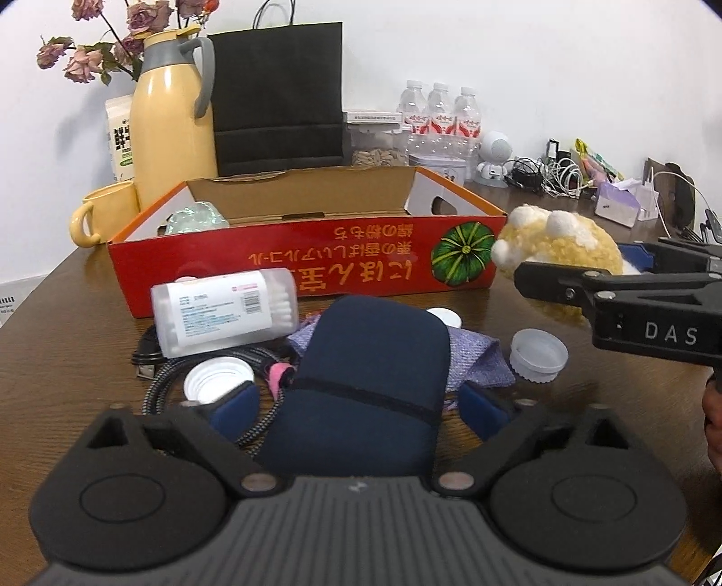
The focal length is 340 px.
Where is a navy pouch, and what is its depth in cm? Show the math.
Location: (375, 356)
Edges: (292, 380), (442, 407)
Span in the image = √((442 - 292)² + (407 - 380)²) = 152 px
Physical span ≈ 6.8 cm
Depth = focal length × physical span / span in the image = 340 × 6.8 / 152 = 15.2 cm
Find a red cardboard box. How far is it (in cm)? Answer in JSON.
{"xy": [316, 266], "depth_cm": 24.8}
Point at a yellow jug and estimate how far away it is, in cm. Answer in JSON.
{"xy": [174, 117], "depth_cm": 37.0}
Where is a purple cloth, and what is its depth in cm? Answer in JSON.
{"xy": [479, 356], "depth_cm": 19.5}
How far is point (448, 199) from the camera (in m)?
0.354
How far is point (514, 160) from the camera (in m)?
0.692
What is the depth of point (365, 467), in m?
0.114
